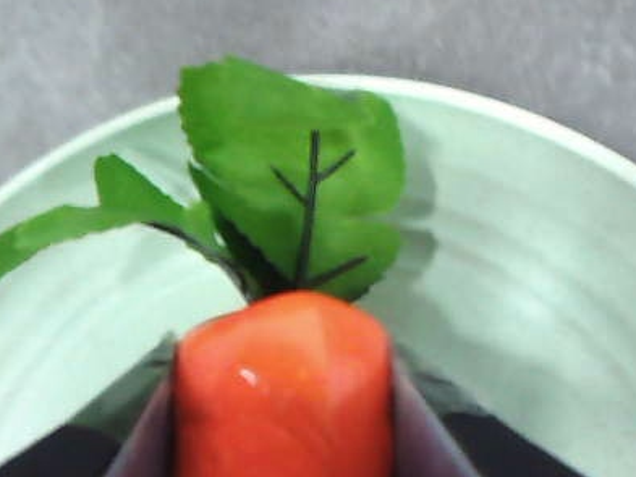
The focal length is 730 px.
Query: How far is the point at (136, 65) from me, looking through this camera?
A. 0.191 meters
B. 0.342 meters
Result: A
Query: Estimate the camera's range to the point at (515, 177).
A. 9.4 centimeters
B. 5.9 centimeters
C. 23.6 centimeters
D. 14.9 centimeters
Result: D
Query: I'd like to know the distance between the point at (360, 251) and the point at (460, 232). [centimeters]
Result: 2.7 centimeters
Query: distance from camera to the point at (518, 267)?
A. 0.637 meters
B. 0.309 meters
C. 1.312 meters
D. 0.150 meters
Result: D
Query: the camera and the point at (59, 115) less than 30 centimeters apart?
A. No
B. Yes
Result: B
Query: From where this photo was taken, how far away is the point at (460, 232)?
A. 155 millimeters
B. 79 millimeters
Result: A
